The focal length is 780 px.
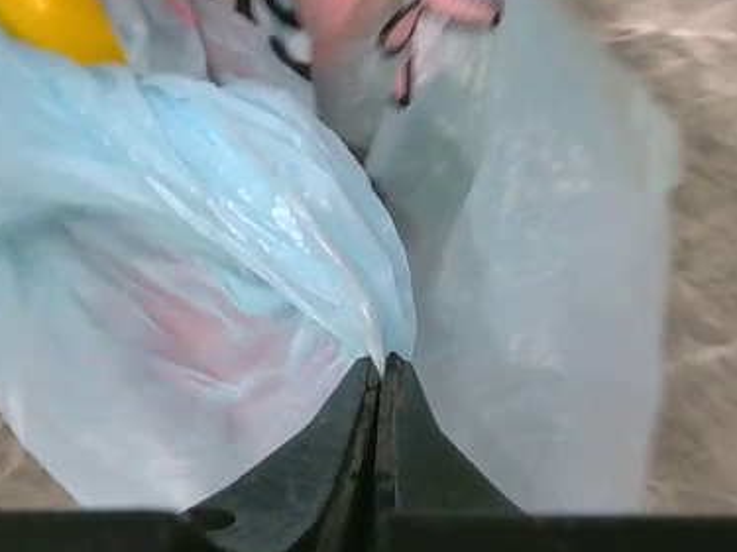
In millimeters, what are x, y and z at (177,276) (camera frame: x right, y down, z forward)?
(-49, 0, 203)

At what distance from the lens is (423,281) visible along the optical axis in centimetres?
21.3

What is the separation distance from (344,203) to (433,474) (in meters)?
0.09

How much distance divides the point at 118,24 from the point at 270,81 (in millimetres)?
39

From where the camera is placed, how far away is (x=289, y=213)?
16.4 centimetres

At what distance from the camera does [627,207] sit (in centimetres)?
23.2

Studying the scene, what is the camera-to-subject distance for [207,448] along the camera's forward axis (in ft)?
0.66

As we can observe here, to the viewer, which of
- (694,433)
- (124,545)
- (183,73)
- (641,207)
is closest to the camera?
(124,545)

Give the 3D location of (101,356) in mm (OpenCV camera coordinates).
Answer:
(-70, 21, 207)

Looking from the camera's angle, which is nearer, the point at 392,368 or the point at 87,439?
the point at 392,368

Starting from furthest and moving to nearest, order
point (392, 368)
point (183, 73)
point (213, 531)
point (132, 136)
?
1. point (183, 73)
2. point (132, 136)
3. point (392, 368)
4. point (213, 531)

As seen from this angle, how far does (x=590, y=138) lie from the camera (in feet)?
0.74

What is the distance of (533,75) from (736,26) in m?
0.08

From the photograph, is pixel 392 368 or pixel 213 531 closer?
pixel 213 531

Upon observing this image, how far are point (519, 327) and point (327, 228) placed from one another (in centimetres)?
8.0

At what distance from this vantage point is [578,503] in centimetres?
22.6

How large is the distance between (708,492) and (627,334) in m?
0.07

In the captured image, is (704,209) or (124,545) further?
(704,209)

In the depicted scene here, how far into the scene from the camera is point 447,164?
21.4 cm

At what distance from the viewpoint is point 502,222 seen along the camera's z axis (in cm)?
21.7

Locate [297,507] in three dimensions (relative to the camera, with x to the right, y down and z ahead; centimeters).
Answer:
(-0.7, 2.4, 7.9)

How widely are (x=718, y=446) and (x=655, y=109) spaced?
0.377 ft

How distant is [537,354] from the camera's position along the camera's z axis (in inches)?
8.73
